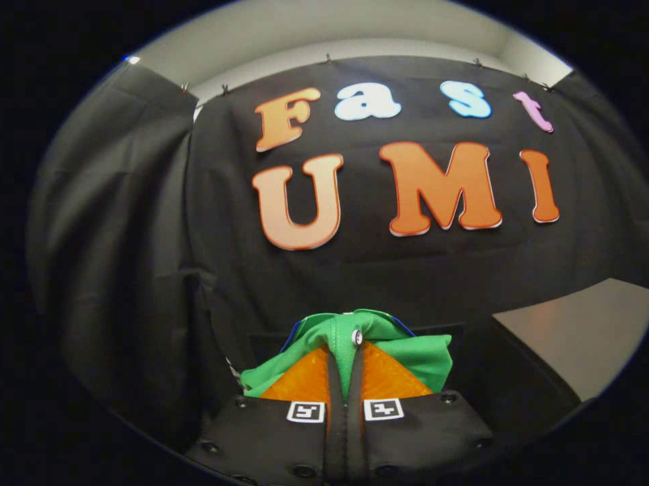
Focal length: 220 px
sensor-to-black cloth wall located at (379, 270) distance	65.8 cm
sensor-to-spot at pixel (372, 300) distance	66.7 cm
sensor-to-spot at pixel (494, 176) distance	53.9 cm
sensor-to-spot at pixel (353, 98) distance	69.1 cm
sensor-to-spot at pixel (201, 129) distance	86.9 cm
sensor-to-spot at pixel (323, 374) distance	9.6 cm
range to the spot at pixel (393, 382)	8.3 cm
